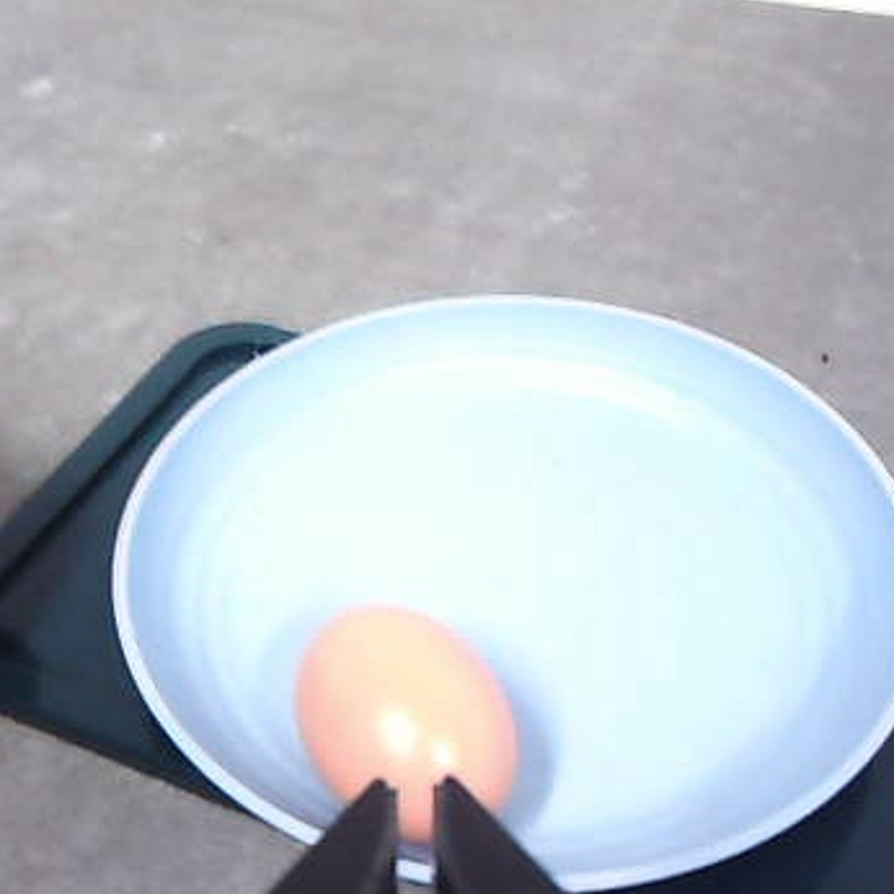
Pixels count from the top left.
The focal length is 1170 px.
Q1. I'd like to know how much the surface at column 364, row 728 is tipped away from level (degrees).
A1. 29

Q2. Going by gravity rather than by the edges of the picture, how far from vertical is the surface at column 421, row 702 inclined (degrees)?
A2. 75

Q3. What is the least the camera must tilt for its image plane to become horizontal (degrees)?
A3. 48

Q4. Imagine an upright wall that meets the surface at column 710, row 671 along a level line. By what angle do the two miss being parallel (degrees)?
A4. 83

